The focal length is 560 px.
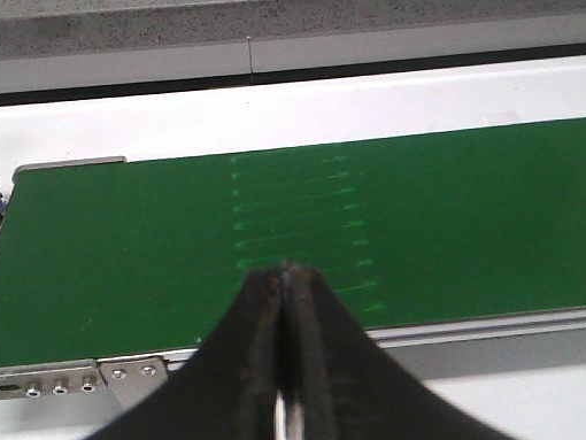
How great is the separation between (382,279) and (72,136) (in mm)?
337

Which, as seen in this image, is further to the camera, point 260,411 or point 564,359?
point 564,359

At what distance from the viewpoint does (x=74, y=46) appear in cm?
50.3

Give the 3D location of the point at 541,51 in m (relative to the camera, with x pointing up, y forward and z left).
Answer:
(0.174, 0.580, -0.256)

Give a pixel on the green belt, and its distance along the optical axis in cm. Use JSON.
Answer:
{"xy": [288, 237], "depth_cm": 35.2}

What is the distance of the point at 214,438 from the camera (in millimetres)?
64

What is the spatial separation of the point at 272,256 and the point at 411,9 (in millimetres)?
299

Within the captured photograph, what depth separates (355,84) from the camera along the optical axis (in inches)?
22.00

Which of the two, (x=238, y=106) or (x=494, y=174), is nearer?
(x=494, y=174)

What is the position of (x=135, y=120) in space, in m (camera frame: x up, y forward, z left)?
(0.096, 0.531, 0.151)

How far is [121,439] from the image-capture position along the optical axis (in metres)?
0.064

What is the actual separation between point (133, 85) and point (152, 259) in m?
0.277

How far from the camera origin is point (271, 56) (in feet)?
1.786

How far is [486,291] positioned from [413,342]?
0.165 ft

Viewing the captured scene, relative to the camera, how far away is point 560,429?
13.60 inches

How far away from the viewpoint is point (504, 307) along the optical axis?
1.040 ft

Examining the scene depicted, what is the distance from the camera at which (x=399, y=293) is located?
12.76 inches

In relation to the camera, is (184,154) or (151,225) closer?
(151,225)
